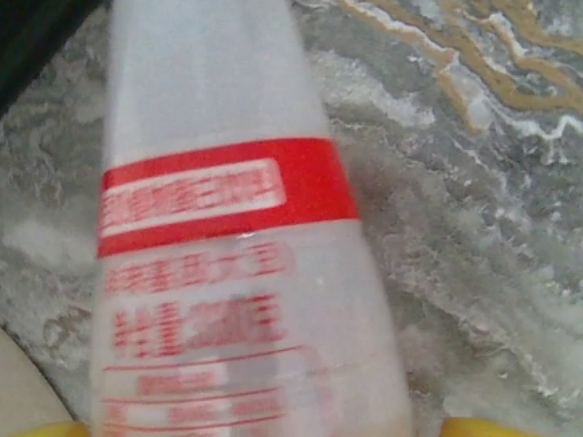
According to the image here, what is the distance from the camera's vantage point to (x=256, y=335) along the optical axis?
7.2cm

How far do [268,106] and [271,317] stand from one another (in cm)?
3.2

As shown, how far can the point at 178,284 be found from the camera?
0.243ft

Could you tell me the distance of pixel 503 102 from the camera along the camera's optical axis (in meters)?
0.103

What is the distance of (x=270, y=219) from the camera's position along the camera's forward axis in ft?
0.247

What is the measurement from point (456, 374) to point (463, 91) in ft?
0.187

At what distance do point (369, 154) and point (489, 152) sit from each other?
2.3 cm

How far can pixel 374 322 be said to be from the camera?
0.080 meters

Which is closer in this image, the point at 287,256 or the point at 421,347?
the point at 287,256

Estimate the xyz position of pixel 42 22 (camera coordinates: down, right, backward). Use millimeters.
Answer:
(-47, -59, -123)

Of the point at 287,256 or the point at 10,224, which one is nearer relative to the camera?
the point at 287,256

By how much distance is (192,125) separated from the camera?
0.261 feet

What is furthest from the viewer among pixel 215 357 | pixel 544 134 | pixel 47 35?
pixel 47 35

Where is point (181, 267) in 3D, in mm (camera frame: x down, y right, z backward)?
(7, -16, -74)

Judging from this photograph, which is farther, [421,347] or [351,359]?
[421,347]

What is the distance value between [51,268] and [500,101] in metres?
0.117

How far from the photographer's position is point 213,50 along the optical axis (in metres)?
0.083

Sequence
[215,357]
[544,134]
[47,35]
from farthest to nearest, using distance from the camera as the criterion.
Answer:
[47,35] → [544,134] → [215,357]

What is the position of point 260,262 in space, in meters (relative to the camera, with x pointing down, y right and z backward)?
(0.006, -0.004, -0.074)

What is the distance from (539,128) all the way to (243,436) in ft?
0.252

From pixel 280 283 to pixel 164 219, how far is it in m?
0.020

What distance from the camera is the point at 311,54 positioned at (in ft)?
0.371

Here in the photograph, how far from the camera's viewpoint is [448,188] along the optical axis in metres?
0.107
